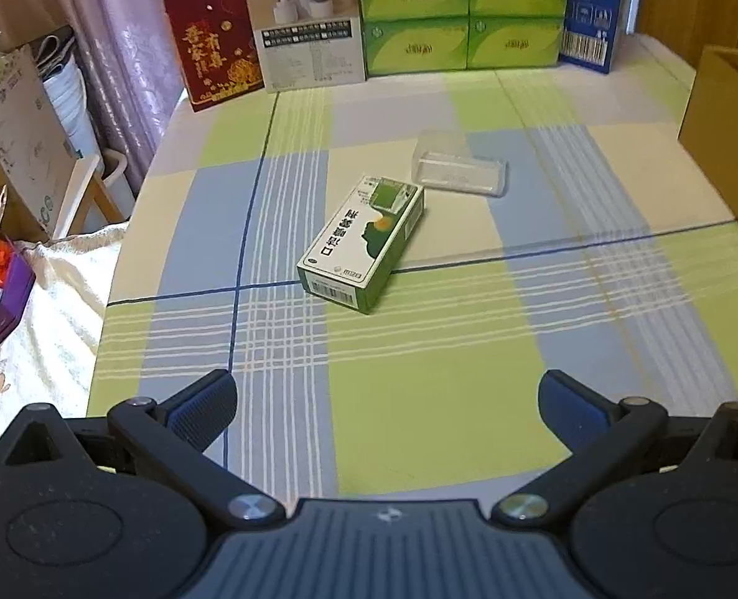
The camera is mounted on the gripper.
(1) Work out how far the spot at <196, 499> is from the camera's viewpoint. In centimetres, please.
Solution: 6.6cm
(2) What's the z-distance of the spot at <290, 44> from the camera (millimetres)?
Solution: 497mm
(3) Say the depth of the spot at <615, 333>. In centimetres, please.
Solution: 30.9cm
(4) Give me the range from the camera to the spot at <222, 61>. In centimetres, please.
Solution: 50.1cm
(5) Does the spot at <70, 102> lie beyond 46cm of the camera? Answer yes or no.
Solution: yes
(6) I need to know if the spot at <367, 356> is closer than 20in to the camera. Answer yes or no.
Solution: yes
